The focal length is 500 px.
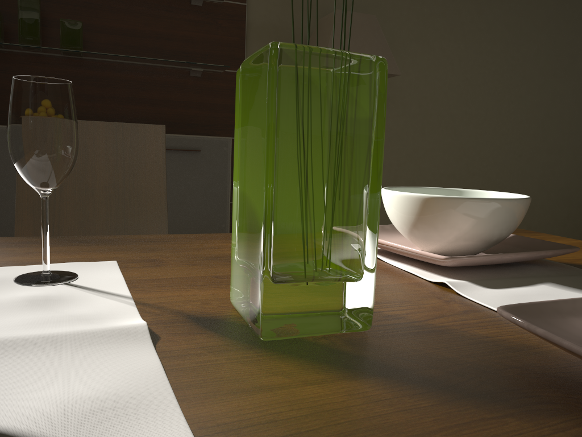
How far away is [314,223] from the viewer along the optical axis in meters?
0.43

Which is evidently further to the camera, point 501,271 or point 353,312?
point 501,271

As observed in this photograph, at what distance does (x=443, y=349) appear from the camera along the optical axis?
44cm

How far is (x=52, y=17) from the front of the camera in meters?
2.72

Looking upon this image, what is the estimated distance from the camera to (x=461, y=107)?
378 centimetres

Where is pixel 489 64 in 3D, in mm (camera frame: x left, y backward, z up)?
(-1504, -3817, 1169)

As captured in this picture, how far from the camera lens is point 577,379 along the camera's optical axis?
39 cm

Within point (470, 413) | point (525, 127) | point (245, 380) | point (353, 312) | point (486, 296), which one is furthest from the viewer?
point (525, 127)

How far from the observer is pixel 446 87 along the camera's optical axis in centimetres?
371

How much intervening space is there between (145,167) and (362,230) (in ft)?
3.26

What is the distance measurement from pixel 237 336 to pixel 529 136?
4171 mm

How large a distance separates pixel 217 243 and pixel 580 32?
4325 millimetres

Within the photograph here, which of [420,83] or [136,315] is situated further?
[420,83]

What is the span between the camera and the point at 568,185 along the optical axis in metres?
4.26

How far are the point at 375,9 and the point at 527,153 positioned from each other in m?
1.72

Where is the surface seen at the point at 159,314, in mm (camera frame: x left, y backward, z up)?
(130, -499, -95)

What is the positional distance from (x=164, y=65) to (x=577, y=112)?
11.1 feet

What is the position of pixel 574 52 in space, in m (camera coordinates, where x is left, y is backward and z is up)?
(-2.30, -4.09, 1.35)

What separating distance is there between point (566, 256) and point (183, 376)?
0.80 metres

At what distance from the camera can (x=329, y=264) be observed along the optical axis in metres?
0.44

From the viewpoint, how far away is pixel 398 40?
352 cm

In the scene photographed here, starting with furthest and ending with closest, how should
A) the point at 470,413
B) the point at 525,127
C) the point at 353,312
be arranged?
the point at 525,127, the point at 353,312, the point at 470,413

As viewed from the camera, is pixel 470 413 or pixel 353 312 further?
pixel 353 312
